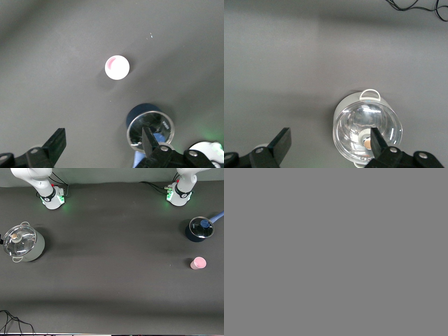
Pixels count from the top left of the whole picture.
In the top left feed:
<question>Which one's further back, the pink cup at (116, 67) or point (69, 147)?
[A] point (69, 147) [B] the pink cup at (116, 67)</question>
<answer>A</answer>
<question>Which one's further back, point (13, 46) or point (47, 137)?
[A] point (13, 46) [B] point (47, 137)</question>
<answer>B</answer>
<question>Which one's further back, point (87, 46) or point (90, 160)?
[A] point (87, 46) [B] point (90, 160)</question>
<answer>B</answer>
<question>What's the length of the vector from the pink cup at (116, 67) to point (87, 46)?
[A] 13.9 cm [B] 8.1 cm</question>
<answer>A</answer>
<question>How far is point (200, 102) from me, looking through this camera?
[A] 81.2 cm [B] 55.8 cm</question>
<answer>B</answer>
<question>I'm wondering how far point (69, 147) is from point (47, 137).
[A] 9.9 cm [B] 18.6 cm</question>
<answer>A</answer>
